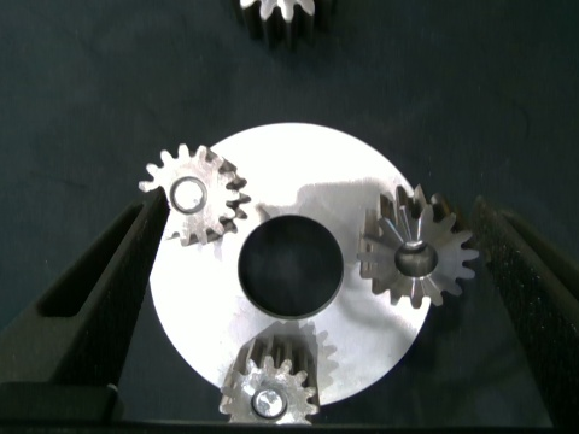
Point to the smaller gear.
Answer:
[286, 15]

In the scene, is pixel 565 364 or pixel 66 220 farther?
pixel 66 220

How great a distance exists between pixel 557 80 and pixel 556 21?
29 mm

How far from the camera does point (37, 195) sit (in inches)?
7.68

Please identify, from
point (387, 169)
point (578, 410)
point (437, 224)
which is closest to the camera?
point (578, 410)

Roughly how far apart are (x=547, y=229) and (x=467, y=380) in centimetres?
8.5

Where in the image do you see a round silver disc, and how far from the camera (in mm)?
[311,169], 187 mm

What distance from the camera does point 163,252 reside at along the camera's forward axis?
18.8 centimetres

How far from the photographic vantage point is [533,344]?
92 mm

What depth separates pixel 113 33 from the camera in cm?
19.3

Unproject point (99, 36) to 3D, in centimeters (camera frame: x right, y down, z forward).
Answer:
(-9.5, -9.0, 19.3)

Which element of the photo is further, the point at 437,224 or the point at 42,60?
the point at 42,60

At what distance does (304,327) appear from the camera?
18.8cm

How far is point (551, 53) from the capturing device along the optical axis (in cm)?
19.1

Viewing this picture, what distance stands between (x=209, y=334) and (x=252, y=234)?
53mm

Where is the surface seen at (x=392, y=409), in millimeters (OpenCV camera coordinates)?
(52, 96, 195)

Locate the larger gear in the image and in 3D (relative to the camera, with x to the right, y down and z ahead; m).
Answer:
(420, 256), at (0.047, 0.014, 0.142)

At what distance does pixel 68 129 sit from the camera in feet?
0.637

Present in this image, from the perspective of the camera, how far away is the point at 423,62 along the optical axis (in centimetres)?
19.2

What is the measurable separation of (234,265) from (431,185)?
10.4cm
